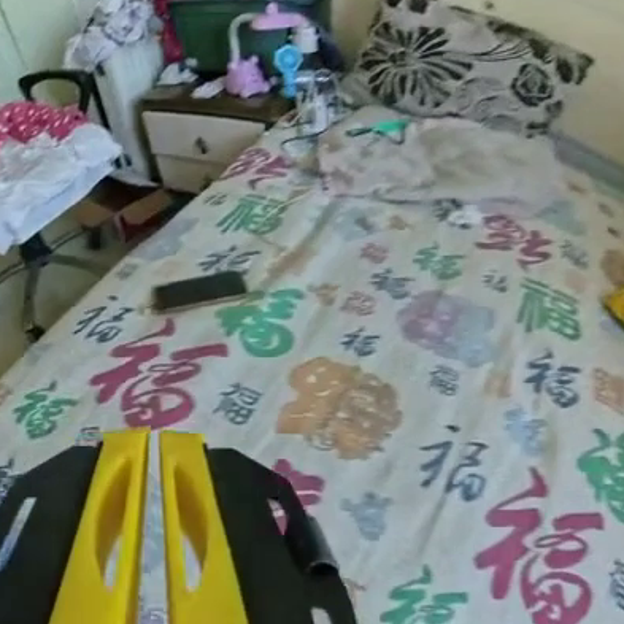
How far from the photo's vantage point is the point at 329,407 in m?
0.650

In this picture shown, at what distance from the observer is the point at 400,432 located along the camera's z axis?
24.86 inches

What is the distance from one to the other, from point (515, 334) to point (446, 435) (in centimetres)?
27.2

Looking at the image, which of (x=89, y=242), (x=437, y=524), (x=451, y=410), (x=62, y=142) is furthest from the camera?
(x=89, y=242)

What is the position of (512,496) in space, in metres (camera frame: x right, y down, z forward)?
(0.290, 0.224, 0.579)

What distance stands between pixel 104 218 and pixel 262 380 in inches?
48.88

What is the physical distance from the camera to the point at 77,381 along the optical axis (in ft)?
2.131

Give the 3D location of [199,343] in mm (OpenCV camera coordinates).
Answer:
(-181, 49, 722)

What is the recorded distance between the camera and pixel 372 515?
538 mm

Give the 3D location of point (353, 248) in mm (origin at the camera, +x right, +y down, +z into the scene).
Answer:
(84, -126, 932)

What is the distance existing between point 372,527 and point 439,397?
0.236m

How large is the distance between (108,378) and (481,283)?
707mm

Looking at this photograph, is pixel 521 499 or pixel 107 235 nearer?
pixel 521 499

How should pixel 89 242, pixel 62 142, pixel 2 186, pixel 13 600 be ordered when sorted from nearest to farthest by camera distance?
pixel 13 600
pixel 2 186
pixel 62 142
pixel 89 242

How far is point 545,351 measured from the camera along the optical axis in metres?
0.778

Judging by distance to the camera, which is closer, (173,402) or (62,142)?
(173,402)

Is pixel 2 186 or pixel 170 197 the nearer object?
pixel 2 186

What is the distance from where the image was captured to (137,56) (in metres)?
1.542

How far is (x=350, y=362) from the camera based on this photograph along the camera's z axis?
71.6 cm

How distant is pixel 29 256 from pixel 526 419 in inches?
55.61

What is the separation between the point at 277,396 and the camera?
25.84 inches

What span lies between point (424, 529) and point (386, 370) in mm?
251

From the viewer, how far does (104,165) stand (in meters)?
1.161
